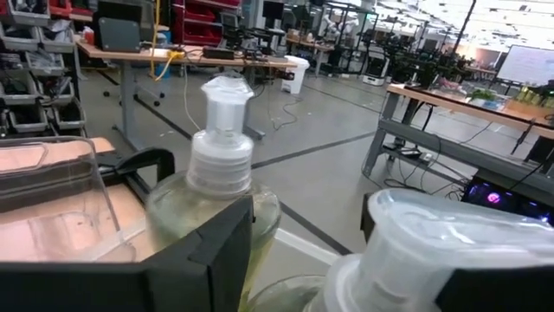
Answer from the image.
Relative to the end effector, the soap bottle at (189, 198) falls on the left.
